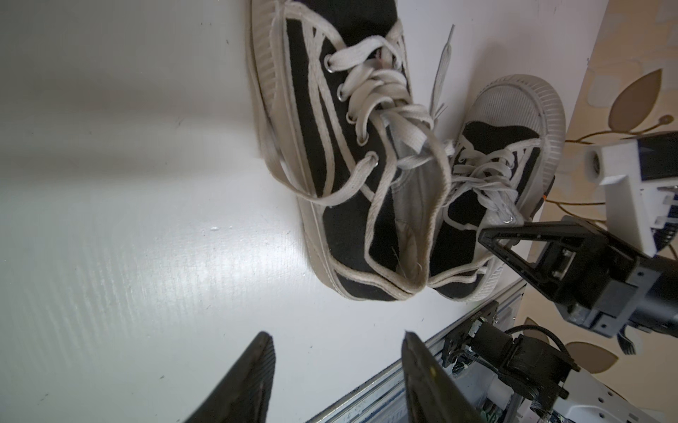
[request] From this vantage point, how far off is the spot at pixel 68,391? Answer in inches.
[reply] ~5.4 in
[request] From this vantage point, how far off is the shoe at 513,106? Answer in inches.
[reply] ~9.5 in
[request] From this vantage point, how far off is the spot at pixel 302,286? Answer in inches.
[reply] ~8.5 in
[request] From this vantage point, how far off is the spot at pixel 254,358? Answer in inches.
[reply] ~3.0 in
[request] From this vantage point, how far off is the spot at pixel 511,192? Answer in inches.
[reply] ~9.2 in
